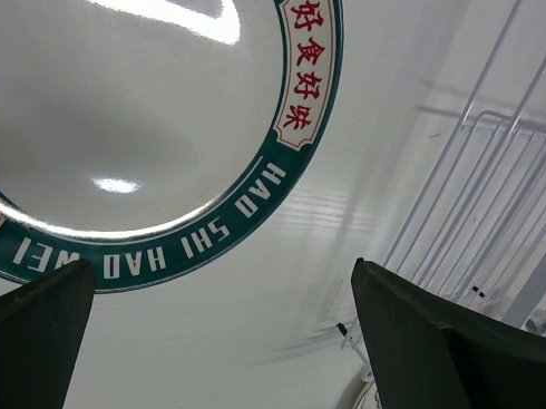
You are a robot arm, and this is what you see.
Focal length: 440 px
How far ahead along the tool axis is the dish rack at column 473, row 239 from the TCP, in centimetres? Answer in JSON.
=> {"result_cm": 17.0}
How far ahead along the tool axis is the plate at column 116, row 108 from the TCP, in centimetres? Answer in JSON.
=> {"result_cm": 5.9}
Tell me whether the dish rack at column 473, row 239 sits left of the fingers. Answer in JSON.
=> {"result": false}
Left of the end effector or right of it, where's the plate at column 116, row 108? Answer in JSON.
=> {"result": "left"}
